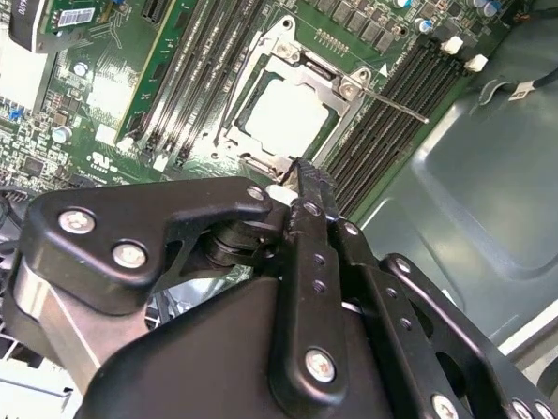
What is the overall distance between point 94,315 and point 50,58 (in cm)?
20.2

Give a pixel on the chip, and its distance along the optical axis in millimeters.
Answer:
[283, 116], 232 millimeters

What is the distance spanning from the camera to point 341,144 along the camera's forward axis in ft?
0.827

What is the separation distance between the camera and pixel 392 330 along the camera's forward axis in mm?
79

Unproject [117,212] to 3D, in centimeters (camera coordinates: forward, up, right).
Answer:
(7.7, -0.1, -3.3)

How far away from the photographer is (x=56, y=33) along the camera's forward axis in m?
0.162

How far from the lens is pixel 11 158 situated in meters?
0.244

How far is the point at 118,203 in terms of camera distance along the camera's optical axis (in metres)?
0.079

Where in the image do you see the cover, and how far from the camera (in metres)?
(307, 73), 0.222 metres

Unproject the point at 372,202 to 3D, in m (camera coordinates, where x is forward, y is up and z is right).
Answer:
(0.276, 0.006, 0.070)

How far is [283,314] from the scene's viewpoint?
0.238ft

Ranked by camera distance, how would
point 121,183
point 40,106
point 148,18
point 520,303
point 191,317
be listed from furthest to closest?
point 121,183 → point 40,106 → point 148,18 → point 520,303 → point 191,317

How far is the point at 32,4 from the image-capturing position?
0.141 metres

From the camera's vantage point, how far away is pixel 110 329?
6.6 cm

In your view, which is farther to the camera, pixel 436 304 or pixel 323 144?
pixel 323 144

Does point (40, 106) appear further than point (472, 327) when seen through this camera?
Yes

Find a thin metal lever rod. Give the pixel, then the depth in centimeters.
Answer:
(396,105), 23.6 centimeters

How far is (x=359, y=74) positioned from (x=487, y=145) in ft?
0.279

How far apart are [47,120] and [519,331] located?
273 millimetres

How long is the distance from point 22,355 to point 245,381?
9.61 inches
